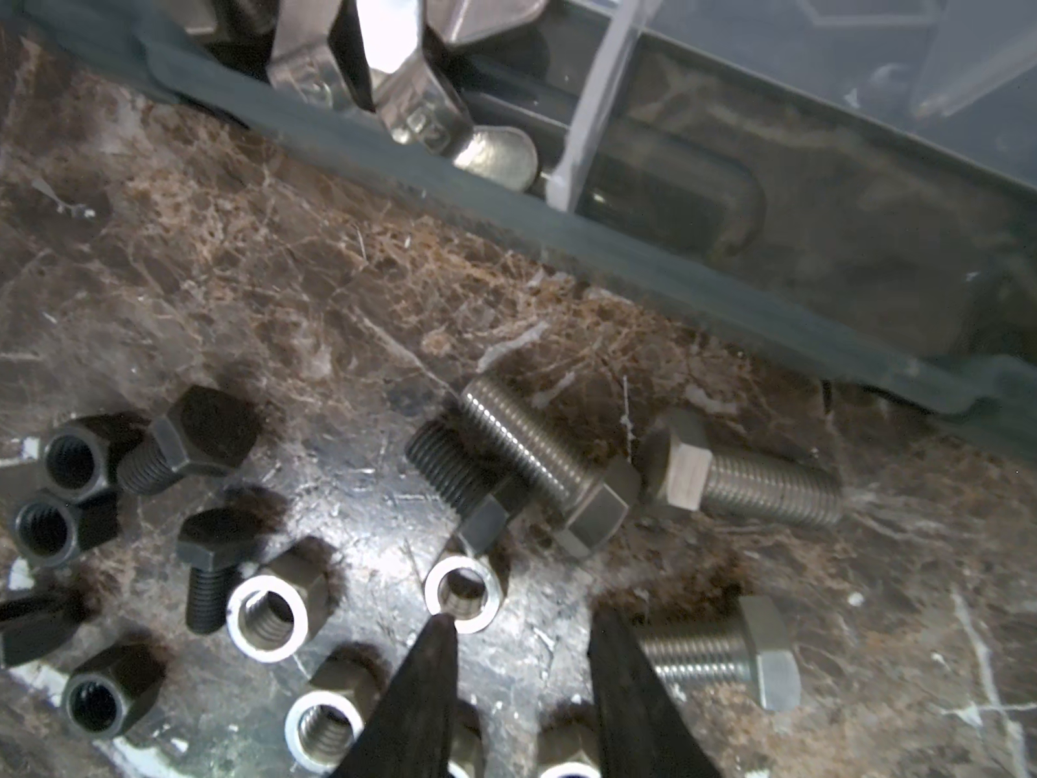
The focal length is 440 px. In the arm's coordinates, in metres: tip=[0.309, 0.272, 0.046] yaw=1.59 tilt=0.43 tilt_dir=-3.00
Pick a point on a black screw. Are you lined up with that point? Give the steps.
Black screw: at (216, 544)
Spot straight below the gripper: (531, 564)
Error right in the picture ≈ -0.084 m
Error up in the picture ≈ 0.011 m
Picture right, in the arm's axes = (cos(yaw), sin(yaw)) = (cos(1.59), sin(1.59)) = (-0.019, 1.000)
Picture up, in the arm's axes = (-sin(yaw), cos(yaw)) = (-1.000, -0.019)
Move = error right × picture right + error up × picture up = -0.084 × (-0.019, 1.000) + 0.011 × (-1.000, -0.019) = (-0.009, -0.084) m
New position = tip + move = (0.309, 0.272) + (-0.009, -0.084) = (0.300, 0.188) m
Length of the move = √((-0.009)² + (-0.084)²) = 0.084 m
Lined up (within 0.02 m)? 0.084 ≥ 0.02, so no
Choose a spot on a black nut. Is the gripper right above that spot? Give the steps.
Black nut: at (112, 690)
Spot straight below the gripper: (531, 564)
Error right in the picture ≈ -0.122 m
Error up in the picture ≈ -0.034 m
Picture right, in the arm's axes = (cos(yaw), sin(yaw)) = (cos(1.59), sin(1.59)) = (-0.019, 1.000)
Picture up, in the arm's axes = (-sin(yaw), cos(yaw)) = (-1.000, -0.019)
Move = error right × picture right + error up × picture up = -0.122 × (-0.019, 1.000) + (-0.034) × (-1.000, -0.019) = (0.036, -0.121) m
New position = tip + move = (0.309, 0.272) + (0.036, -0.121) = (0.345, 0.151) m
Length of the move = √(0.036² + (-0.121)²) = 0.126 m
Lined up (within 0.02 m)? 0.126 ≥ 0.02, so no
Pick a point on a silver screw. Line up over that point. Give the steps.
Silver screw: at (592, 493)
Spot straight below the gripper: (531, 564)
Error right in the picture ≈ 0.016 m
Error up in the picture ≈ 0.027 m
Picture right, in the arm's axes = (cos(yaw), sin(yaw)) = (cos(1.59), sin(1.59)) = (-0.019, 1.000)
Picture up, in the arm's axes = (-sin(yaw), cos(yaw)) = (-1.000, -0.019)
Move = error right × picture right + error up × picture up = 0.016 × (-0.019, 1.000) + 0.027 × (-1.000, -0.019) = (-0.027, 0.015) m
New position = tip + move = (0.309, 0.272) + (-0.027, 0.015) = (0.282, 0.287) m
Length of the move = √((-0.027)² + 0.015²) = 0.031 m
Lined up before the move (within 0.02 m)? 0.031 ≥ 0.02, so no
